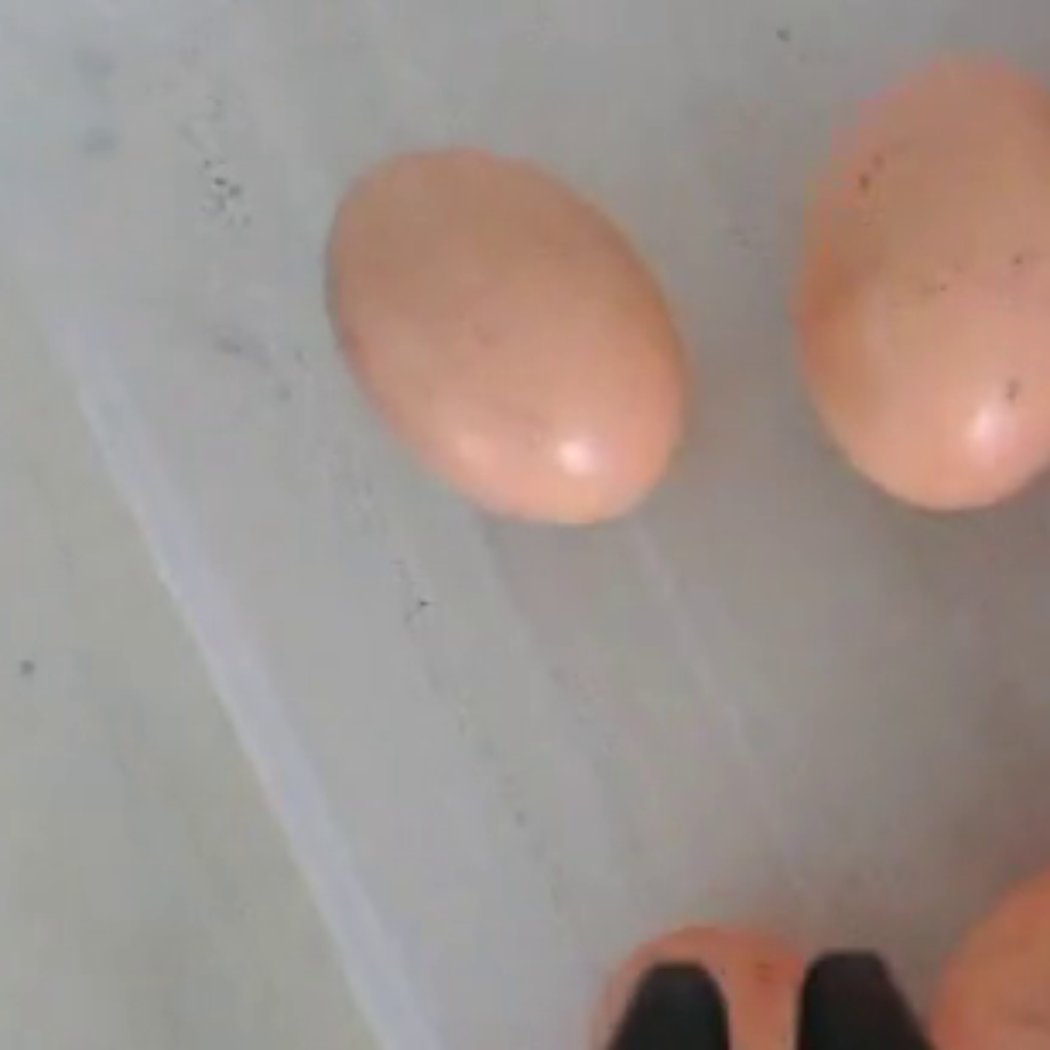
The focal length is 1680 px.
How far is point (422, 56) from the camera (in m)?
0.27
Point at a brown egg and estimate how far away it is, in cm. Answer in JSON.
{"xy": [507, 333], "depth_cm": 22.2}
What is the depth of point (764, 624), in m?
0.26
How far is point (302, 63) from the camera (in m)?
0.27
